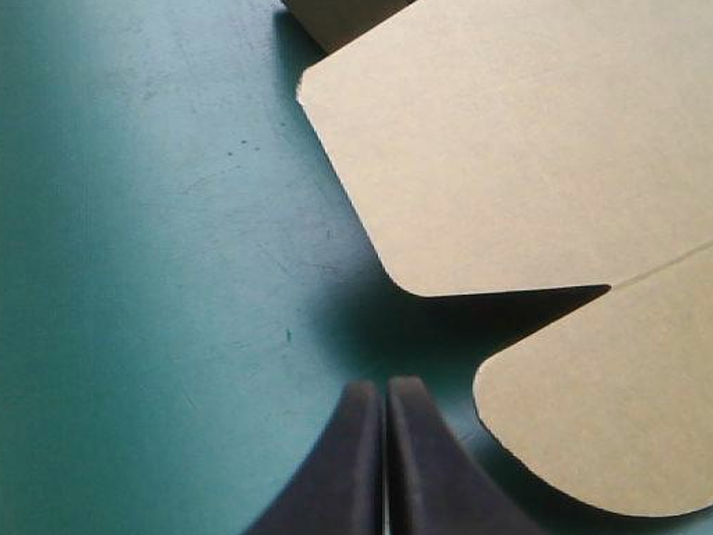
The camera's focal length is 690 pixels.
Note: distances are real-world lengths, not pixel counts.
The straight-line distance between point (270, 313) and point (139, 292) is 6.8 centimetres.
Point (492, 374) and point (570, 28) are 18.9 centimetres apart.
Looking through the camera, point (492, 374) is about 28.1 centimetres away.
